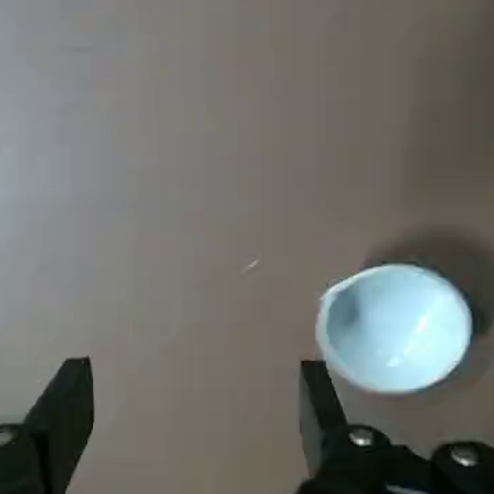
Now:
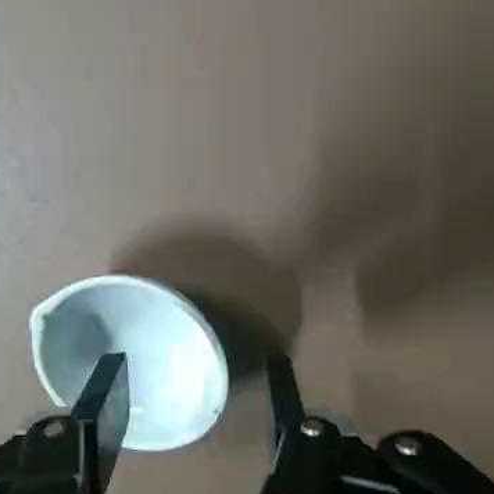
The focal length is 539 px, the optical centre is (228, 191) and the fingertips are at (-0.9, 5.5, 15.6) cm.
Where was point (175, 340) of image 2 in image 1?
[427, 307]
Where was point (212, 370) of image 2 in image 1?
[457, 325]
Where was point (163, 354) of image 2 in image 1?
[416, 318]
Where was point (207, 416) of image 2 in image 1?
[452, 361]
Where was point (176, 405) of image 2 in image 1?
[428, 353]
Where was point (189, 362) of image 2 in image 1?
[438, 321]
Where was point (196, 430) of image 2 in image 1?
[443, 372]
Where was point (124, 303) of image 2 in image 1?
[390, 283]
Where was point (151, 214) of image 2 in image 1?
[402, 226]
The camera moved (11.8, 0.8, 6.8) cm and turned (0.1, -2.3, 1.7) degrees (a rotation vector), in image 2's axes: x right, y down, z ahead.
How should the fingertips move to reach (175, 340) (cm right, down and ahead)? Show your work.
Match in image 1: (427, 307)
Lens distortion: small
With the camera's turn undone = (427, 307) rotated by (-0.1, 2.3, -1.7) degrees = (455, 303)
Shift in x = 455 − 175 = 280 px
Pixels from centre = 455 − 228 = 227 px
Depth = (focal length × move right − pixels from centre × move ahead) / shift = (539 × 11.8 − 227 × 6.8) / 280 = (6360.2 − 1543.6) / 280 = 4816.6 / 280 = 17.2 cm
Right of the camera = (x − centre x) × depth / focal length = (175 − 228) × 17.2 / 539 = -1.7 cm
Down from the camera = (y − centre y) × depth / focal length = (340 − 191) × 17.2 / 539 = 4.8 cm
Offset = (right, down, depth) − fingertips = (-1.7, 4.8, 17.2) − (-0.9, 5.5, 15.6) = (-0.8, -0.7, 1.6) cm
Would closing now pinch that exact spot? no
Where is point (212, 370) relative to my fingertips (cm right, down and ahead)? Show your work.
Match in image 1: (457, 325)
Lens distortion: small
With the camera's turn undone = (457, 325) rotated by (-0.1, 2.3, -1.7) degrees = (487, 321)
Shift in x = 487 − 212 = 275 px
Pixels from centre = 487 − 228 = 259 px
Depth = (focal length × move right − pixels from centre × move ahead) / shift = (539 × 11.8 − 259 × 6.8) / 275 = (6360.2 − 1761.2) / 275 = 4599 / 275 = 16.7 cm
Right of the camera = (x − centre x) × depth / focal length = (212 − 228) × 16.7 / 539 = -0.5 cm
Down from the camera = (y − centre y) × depth / focal length = (370 − 191) × 16.7 / 539 = 5.5 cm
Offset = (right, down, depth) − fingertips = (-0.5, 5.5, 16.7) − (-0.9, 5.5, 15.6) = (0.4, 0.0, 1.1) cm
Would closing now pinch that exact spot? maybe
